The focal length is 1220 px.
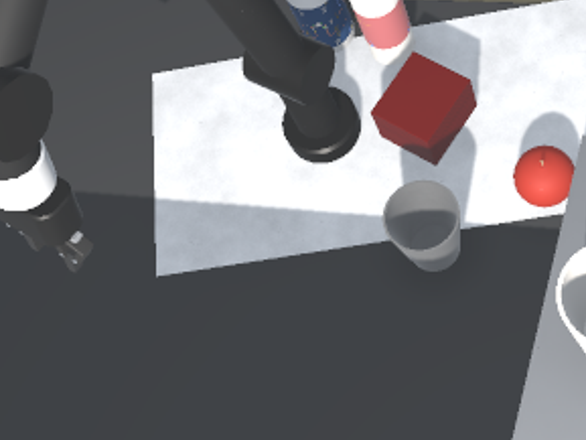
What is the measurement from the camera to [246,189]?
1.54m

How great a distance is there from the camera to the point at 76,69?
5.512ft

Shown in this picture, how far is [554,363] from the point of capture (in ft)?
2.85

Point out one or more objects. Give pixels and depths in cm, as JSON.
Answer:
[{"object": "bottle", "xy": [378, 3], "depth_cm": 142.7}]

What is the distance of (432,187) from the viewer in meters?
1.38

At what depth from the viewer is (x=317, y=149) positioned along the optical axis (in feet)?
4.92
